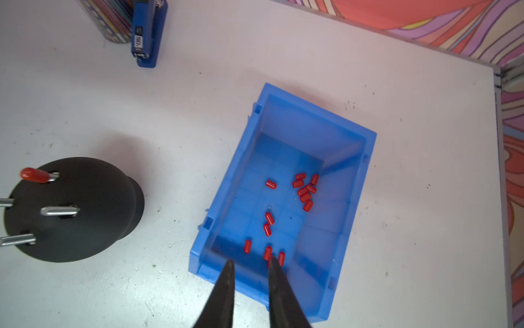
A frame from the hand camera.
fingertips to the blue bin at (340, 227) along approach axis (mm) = 101
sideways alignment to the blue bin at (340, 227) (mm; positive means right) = 102
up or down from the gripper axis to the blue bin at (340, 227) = down
